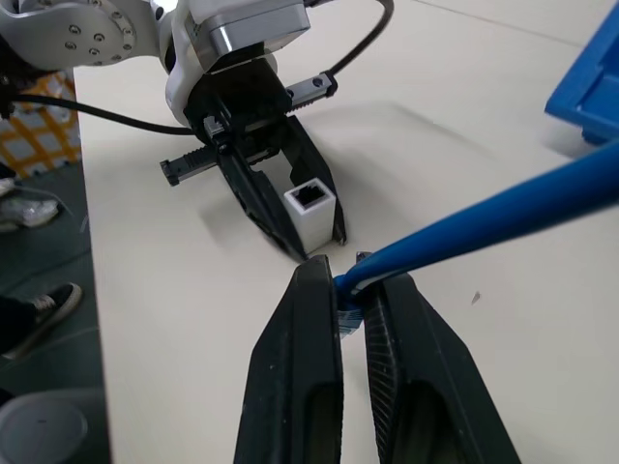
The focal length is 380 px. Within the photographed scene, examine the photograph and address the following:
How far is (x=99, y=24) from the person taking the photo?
0.22m

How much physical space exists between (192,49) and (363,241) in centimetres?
12.7

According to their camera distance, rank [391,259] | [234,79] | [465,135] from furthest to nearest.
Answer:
[465,135] > [234,79] > [391,259]

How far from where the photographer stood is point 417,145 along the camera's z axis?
26.6cm

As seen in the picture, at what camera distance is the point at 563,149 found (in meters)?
0.24

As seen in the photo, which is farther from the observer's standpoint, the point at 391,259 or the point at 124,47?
the point at 124,47

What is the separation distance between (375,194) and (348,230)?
0.03 metres

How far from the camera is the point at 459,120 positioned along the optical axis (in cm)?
27.5

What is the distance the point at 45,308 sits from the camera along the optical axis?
1068mm

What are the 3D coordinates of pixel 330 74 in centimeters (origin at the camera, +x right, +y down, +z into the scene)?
(1.5, -9.5, 22.8)

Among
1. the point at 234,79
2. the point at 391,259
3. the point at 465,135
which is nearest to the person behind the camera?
the point at 391,259

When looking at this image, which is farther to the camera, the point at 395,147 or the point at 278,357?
the point at 395,147

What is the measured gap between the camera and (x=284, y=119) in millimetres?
214

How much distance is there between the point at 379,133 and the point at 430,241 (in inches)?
9.36

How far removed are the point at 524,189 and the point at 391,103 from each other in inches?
10.81

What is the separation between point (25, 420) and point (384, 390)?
0.36 metres

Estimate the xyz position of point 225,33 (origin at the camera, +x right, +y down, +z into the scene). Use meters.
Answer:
(-0.031, -0.077, 0.145)

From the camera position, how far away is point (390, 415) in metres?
0.06

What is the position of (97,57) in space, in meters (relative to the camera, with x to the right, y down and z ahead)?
(-0.133, -0.112, 0.240)

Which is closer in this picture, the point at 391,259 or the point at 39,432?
the point at 391,259

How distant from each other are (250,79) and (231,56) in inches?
1.43

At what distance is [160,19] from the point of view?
22.6cm

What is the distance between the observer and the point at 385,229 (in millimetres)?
218
